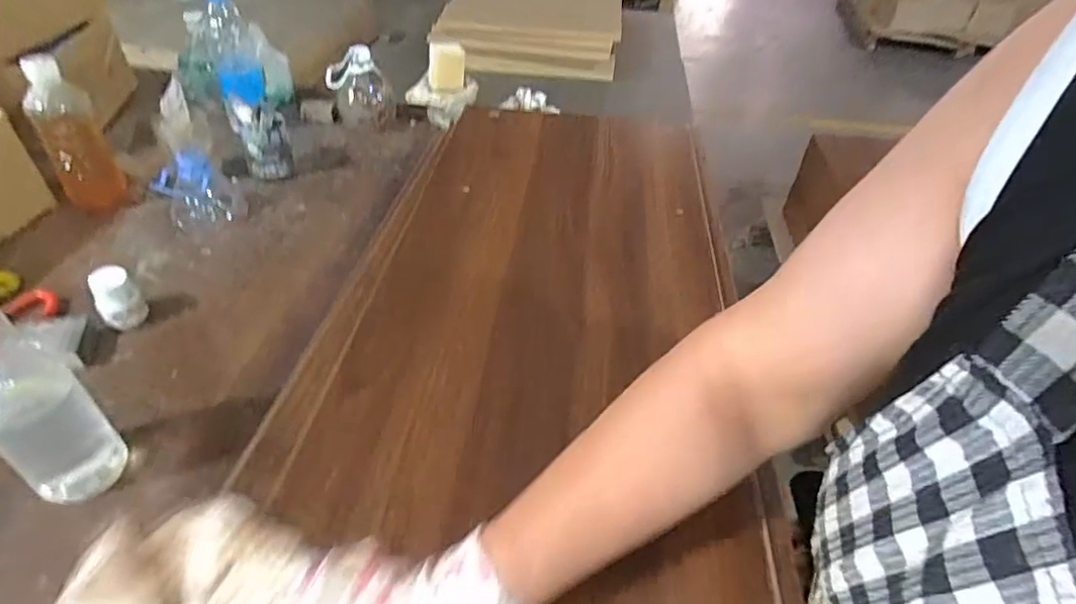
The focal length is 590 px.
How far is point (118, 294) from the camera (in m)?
0.585
